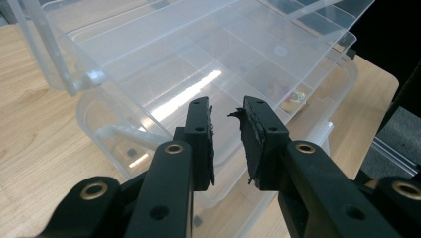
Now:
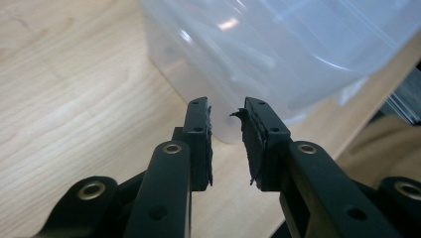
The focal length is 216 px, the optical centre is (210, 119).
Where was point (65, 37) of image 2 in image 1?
[25, 154]
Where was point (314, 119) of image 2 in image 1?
hidden
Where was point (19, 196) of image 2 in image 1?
out of view
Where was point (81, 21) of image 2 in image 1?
[45, 135]
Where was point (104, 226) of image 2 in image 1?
on the gripper
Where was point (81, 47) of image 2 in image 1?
[41, 161]
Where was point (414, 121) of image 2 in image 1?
[412, 166]
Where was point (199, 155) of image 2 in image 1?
on the gripper
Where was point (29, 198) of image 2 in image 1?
out of view
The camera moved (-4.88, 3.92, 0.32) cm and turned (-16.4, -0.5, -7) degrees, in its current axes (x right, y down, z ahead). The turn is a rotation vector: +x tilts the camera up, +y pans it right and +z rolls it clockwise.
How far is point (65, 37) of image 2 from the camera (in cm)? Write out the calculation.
Same point in image 1: (25, 154)
Lens distortion: small
Corrected for the turn = (25, 154) rotated by (16.4, 0.5, 7) degrees = (27, 69)
Disparity in x = 27 - 65 = -38 px
Pixels from centre = 27 - 210 = -183 px
Depth = (focal length * move right - pixels from centre * move ahead) / disparity = (216 * (-4.88) - (-183) * 0.32) / (-38) = (-1054.08 - (-58.56)) / (-38) = -995.52 / (-38) = 26.2 cm
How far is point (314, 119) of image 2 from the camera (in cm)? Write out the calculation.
Same point in image 1: hidden, so can't triangulate
Depth by eye ≈ 29.7 cm
